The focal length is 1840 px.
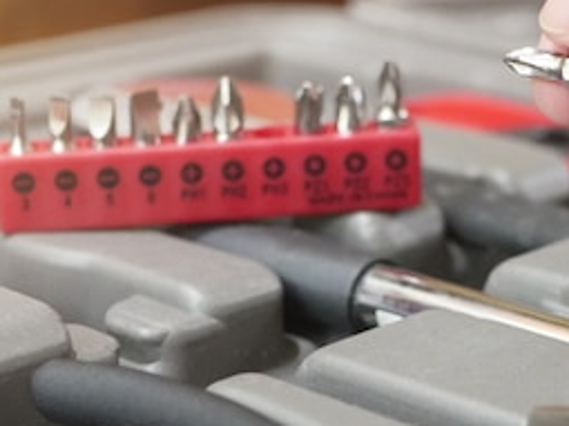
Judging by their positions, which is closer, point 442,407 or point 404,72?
point 442,407

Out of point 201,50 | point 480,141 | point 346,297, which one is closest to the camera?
point 346,297

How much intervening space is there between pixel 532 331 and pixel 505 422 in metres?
0.06

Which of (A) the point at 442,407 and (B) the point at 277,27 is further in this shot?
(B) the point at 277,27

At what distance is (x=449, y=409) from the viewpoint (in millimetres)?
457

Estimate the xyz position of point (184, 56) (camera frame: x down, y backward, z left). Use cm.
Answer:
(-7, -80, 4)

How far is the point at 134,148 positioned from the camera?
0.59 m

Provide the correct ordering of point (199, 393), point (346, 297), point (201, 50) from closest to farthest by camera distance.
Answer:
point (199, 393), point (346, 297), point (201, 50)

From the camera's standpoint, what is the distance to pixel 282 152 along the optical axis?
23.7 inches

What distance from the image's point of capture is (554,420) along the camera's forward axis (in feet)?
1.42

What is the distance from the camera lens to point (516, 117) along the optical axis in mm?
751

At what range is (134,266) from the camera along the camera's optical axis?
559 millimetres

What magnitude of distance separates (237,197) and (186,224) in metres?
0.02

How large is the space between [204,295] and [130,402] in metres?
0.08

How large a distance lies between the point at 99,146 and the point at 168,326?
0.31 feet

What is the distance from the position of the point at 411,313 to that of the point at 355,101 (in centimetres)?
11

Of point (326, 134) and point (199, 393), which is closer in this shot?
point (199, 393)

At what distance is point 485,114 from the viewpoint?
29.8 inches

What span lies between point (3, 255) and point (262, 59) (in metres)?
0.26

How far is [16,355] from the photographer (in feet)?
1.63

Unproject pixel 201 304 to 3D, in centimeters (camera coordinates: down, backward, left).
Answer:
(3, -54, 2)

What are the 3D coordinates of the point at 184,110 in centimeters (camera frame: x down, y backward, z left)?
(-3, -61, 3)

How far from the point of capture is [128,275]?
558 millimetres
